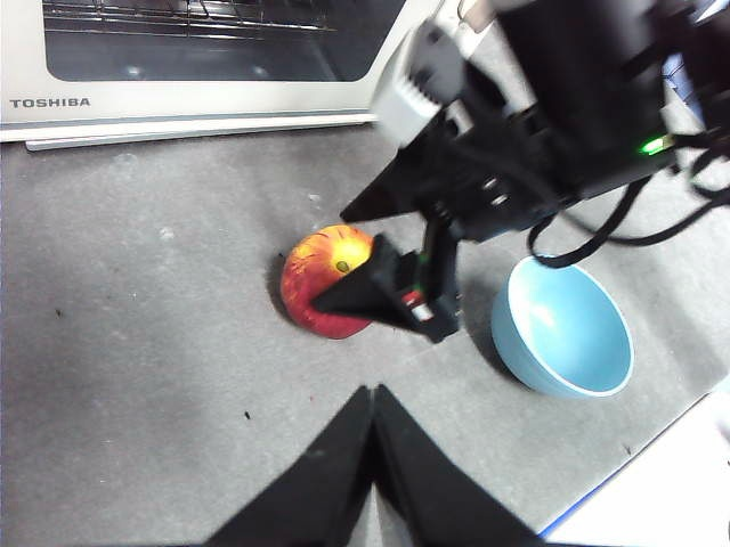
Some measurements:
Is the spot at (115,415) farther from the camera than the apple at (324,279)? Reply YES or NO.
NO
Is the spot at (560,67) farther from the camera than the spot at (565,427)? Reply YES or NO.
NO
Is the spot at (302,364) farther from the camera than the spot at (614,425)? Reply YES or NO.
NO
